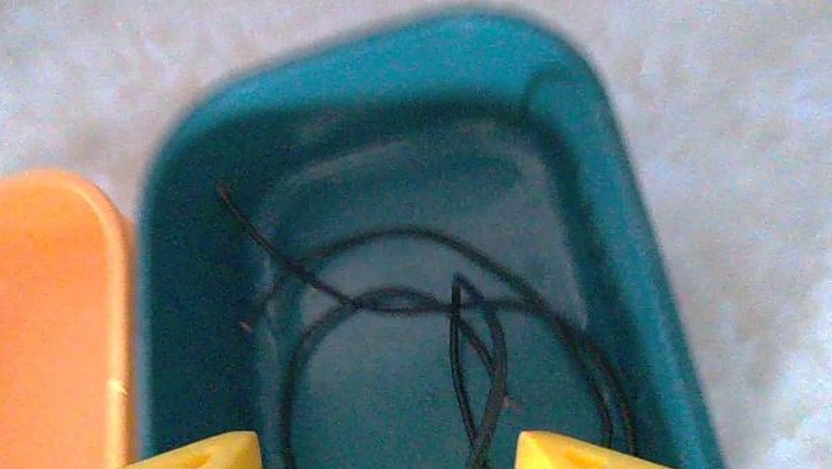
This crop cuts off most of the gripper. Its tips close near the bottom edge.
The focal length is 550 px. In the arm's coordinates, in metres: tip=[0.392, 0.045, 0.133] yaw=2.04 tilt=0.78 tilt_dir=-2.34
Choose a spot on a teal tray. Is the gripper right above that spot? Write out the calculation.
Teal tray: at (636, 233)
Spot straight below the gripper: (485, 432)
Offset right in the picture ≈ 0.051 m
Offset up in the picture ≈ 0.054 m
Picture right, in the arm's axes = (cos(yaw), sin(yaw)) = (cos(2.04), sin(2.04)) = (-0.452, 0.892)
Picture up, in the arm's axes = (-sin(yaw), cos(yaw)) = (-0.892, -0.452)
Move = offset right · picture right + offset up · picture up = 0.051 · (-0.452, 0.892) + 0.054 · (-0.892, -0.452) = (-0.071, 0.021) m
Target = tip + move = (0.392, 0.045) + (-0.071, 0.021) = (0.321, 0.066) m
Length of the move = √((-0.071)² + 0.021²) = 0.074 m
Lined up (within 0.02 m)? 0.074 ≥ 0.02, so no
